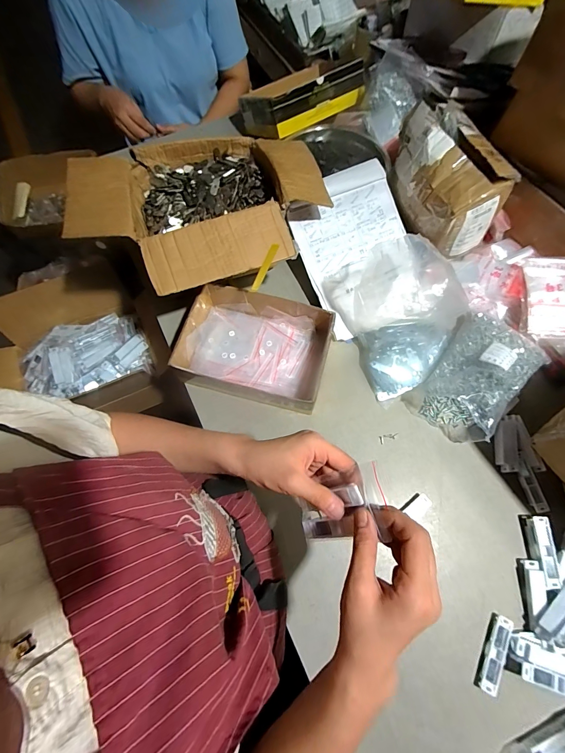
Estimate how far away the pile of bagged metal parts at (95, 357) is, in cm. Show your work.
Edge pixels: (23, 377), (145, 336)
Real size ≈ 30.6 cm
Size in the image = √((145 − 23)² + (377 − 336)²) = 129 px
Focal length ≈ 330 px
Depth = focal length × real size ÷ size in the image = 330 × 30.6 ÷ 129 = 78.3 cm
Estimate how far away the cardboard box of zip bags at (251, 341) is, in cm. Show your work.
Edge pixels: (181, 330), (324, 365)
Real size ≈ 26.5 cm
Size in the image = √((324 − 181)² + (365 − 330)²) = 147 px
Depth = focal length × real size ÷ size in the image = 330 × 26.5 ÷ 147 = 59.5 cm
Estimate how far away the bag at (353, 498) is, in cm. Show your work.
Edge pixels: (299, 502), (386, 502)
Real size ≈ 9.3 cm
Size in the image = 386 − 299 = 87 px
Depth = focal length × real size ÷ size in the image = 330 × 9.3 ÷ 87 = 35.3 cm
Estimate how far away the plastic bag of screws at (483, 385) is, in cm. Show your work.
Edge pixels: (512, 327), (438, 428)
Real size ≈ 21.4 cm
Size in the image = √((512 − 438)² + (428 − 327)²) = 125 px
Depth = focal length × real size ÷ size in the image = 330 × 21.4 ÷ 125 = 56.5 cm
